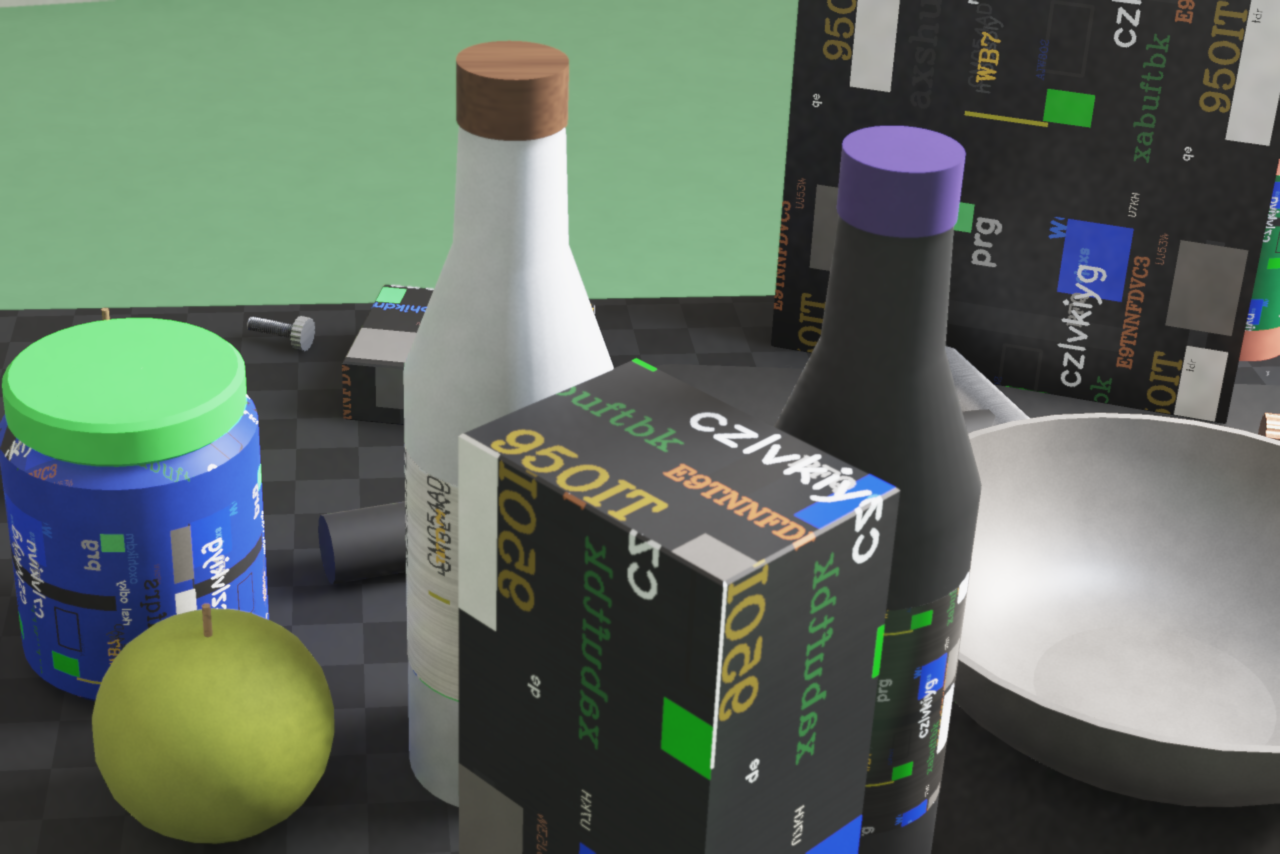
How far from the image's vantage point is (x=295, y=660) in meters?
0.62

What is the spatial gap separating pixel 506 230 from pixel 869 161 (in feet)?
0.36

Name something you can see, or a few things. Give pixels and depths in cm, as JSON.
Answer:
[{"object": "jar", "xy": [127, 489], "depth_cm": 64.8}]

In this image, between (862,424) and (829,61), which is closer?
(862,424)

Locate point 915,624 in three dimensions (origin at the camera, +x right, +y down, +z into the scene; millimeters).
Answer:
(72, 52, 560)

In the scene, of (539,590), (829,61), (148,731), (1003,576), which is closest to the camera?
(539,590)

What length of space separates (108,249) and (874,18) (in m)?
2.28

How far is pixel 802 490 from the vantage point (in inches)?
19.70

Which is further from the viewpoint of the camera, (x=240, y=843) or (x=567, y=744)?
(x=240, y=843)

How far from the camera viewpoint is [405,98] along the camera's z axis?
3.52 meters

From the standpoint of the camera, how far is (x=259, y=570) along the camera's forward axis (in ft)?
2.31

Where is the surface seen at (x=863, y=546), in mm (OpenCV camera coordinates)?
(52, 28, 501)

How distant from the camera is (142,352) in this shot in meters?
0.68

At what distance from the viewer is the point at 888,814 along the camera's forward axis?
0.59 metres

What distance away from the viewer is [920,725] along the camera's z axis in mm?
581

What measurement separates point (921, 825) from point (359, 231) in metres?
2.54

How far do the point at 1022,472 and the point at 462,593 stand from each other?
29.4cm

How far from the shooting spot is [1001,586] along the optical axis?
2.469 feet
